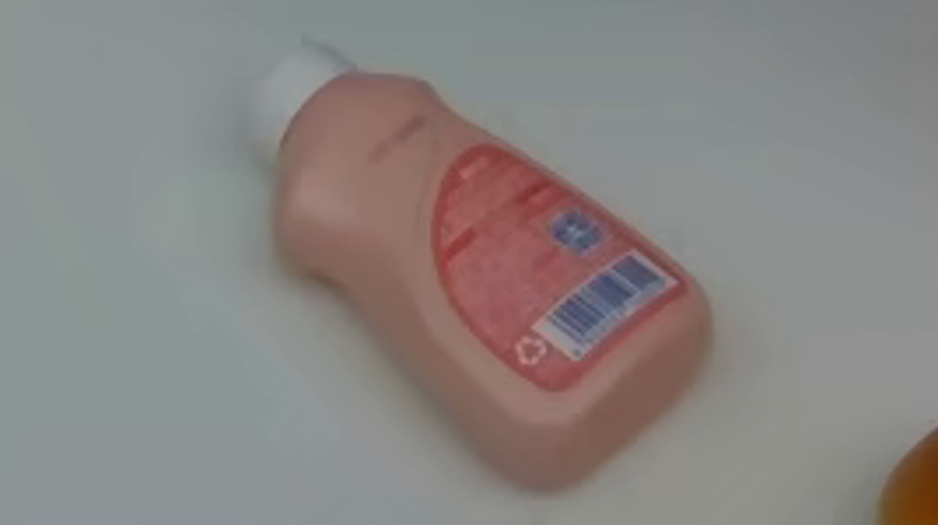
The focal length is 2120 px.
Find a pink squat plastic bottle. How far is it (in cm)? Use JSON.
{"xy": [519, 302], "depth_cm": 41.1}
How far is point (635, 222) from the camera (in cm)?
46.4
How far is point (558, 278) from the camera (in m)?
0.414
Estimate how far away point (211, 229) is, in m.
0.464
